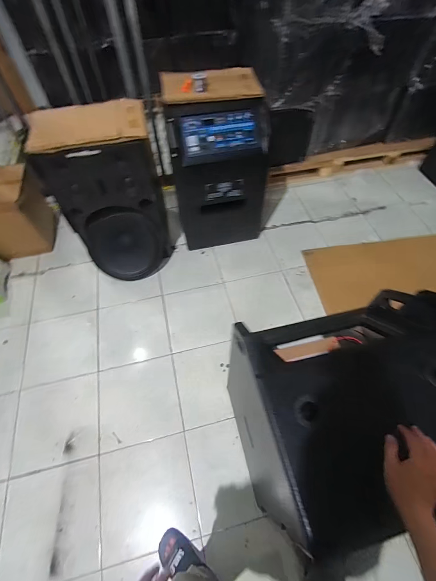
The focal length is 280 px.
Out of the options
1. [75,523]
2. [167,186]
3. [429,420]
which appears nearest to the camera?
[429,420]

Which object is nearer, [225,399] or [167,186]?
[225,399]

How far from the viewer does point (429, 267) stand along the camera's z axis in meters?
1.385

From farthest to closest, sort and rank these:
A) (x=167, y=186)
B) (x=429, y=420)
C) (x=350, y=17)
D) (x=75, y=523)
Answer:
(x=167, y=186), (x=350, y=17), (x=75, y=523), (x=429, y=420)

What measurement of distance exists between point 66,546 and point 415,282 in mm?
1975

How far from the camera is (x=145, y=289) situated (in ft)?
5.839

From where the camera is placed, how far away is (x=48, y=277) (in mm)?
1854

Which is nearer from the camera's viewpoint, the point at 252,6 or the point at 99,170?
the point at 99,170

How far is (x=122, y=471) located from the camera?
126.5 cm

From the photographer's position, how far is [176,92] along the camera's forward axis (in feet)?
4.530

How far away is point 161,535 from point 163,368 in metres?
0.695

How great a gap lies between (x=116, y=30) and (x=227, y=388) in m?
2.105

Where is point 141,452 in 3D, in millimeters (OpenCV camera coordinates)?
(-359, 759, 1307)

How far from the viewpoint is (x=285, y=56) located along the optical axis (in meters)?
1.673

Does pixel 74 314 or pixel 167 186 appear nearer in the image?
pixel 74 314

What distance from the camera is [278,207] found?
7.154ft

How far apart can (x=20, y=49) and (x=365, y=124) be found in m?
2.330

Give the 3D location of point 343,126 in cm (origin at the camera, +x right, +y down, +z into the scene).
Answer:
(97.0, -126.6, 215.8)

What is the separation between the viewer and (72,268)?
1861 millimetres

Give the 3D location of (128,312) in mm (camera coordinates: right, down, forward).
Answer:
(-558, 135, 1737)

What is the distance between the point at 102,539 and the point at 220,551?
47.9 cm

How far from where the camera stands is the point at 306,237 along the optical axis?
1.948 metres

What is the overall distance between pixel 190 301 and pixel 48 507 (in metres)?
1.187
